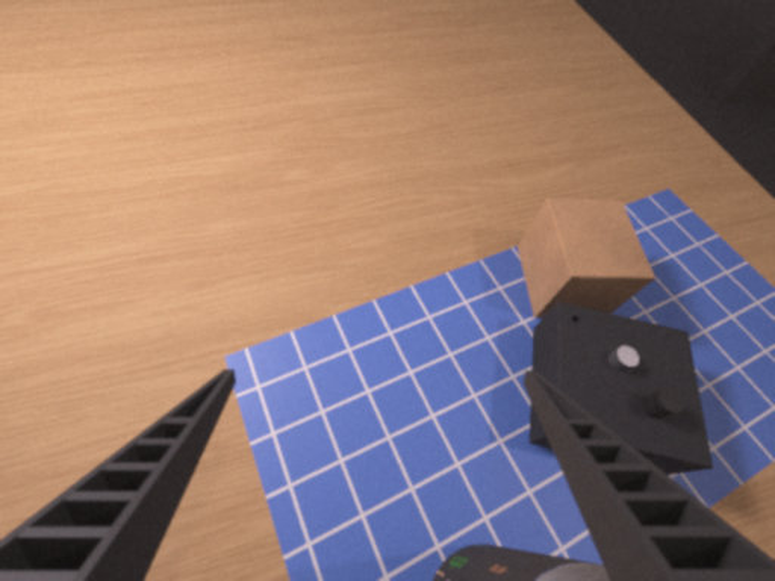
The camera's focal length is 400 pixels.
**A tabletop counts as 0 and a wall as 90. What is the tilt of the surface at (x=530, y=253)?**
90 degrees

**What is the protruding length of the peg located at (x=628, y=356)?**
0.9 cm

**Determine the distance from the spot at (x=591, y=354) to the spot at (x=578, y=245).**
7.2 cm

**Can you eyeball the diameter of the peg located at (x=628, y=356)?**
1.3 cm

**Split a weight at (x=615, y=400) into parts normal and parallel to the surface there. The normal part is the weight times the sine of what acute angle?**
90 degrees

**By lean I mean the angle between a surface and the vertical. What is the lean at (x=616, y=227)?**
90 degrees

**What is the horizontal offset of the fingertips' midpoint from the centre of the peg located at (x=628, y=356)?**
15.8 cm

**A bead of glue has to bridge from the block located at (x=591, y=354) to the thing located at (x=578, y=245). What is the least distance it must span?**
0.9 cm

